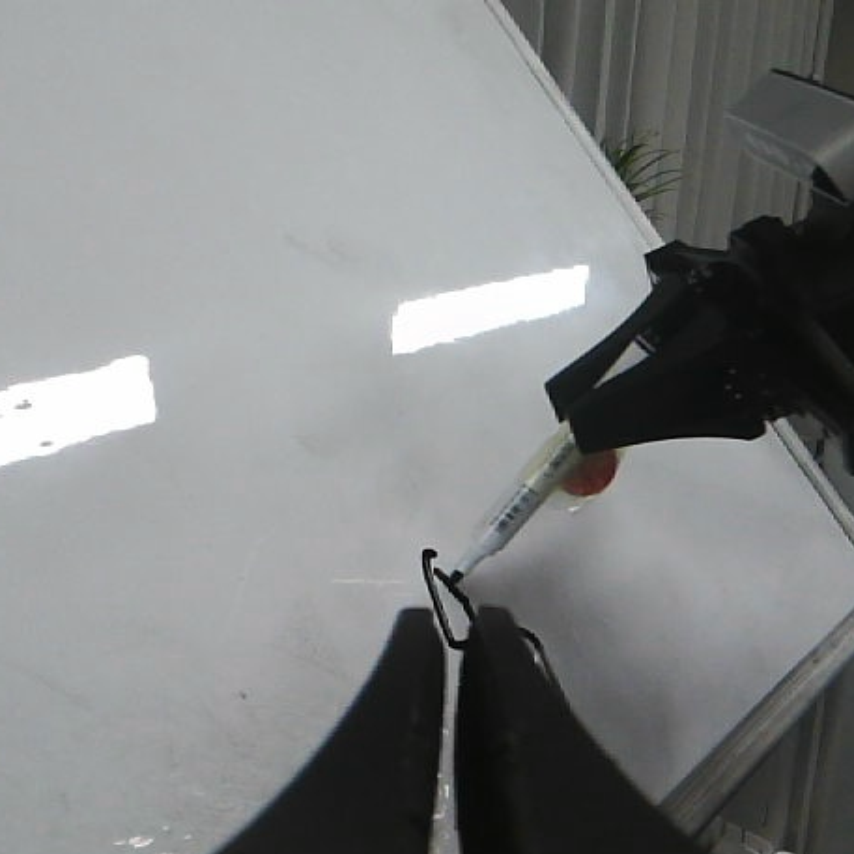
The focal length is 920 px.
The forward offset of the white marker at (559, 456) from the gripper's fingertips along the approach axis is 24.5 centimetres.
The sideways correction needed to align the end effector with the white marker at (559, 456) is 4.6 centimetres right.
